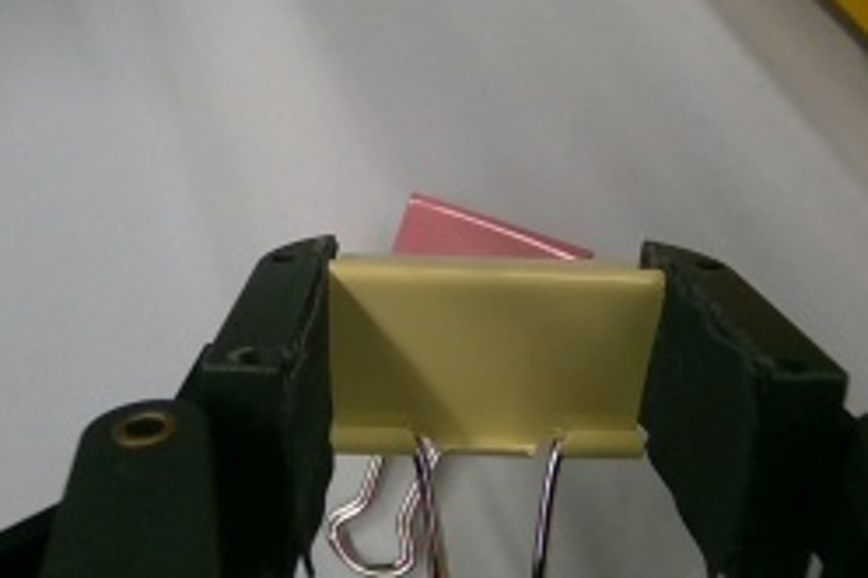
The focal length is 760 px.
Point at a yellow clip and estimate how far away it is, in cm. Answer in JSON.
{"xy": [488, 348], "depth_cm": 8.3}
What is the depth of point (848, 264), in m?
0.172
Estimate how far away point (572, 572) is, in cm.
14.9
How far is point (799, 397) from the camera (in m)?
0.064
